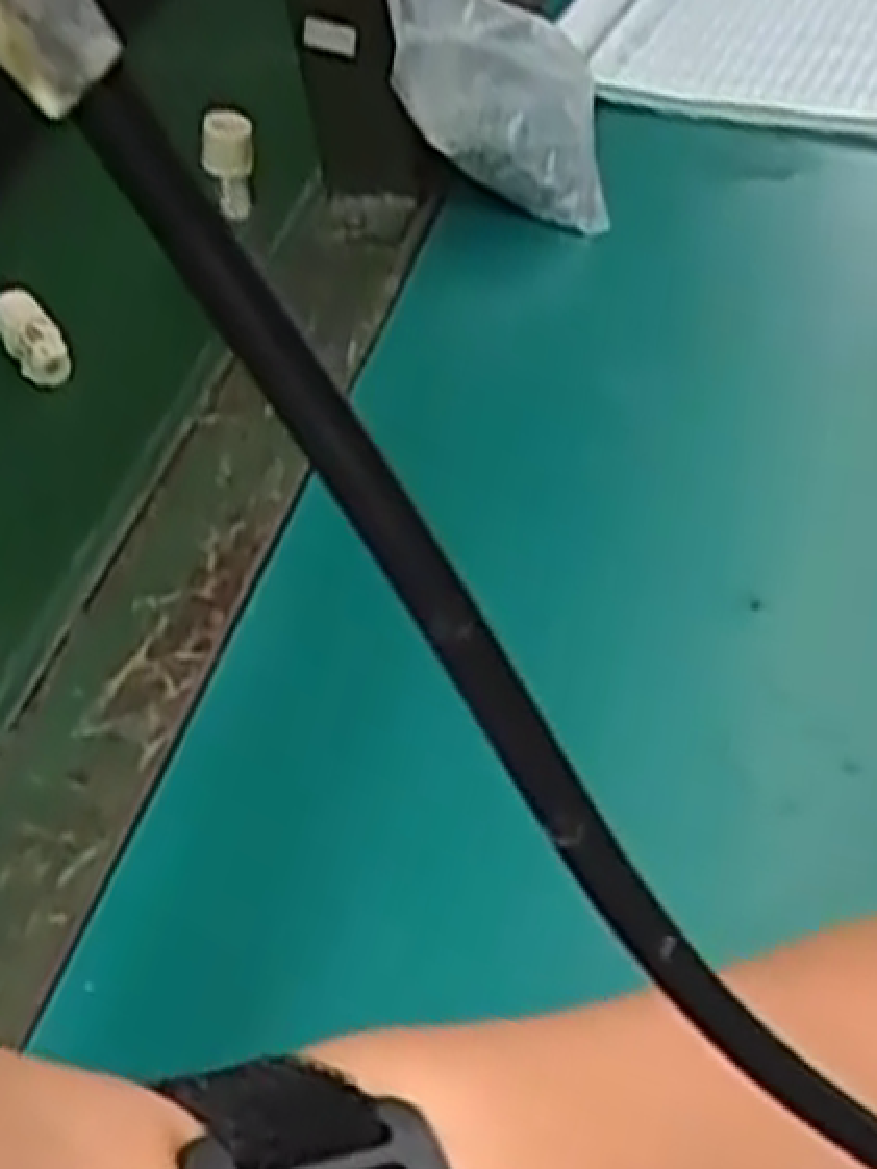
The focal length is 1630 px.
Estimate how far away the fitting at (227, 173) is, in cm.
68.0
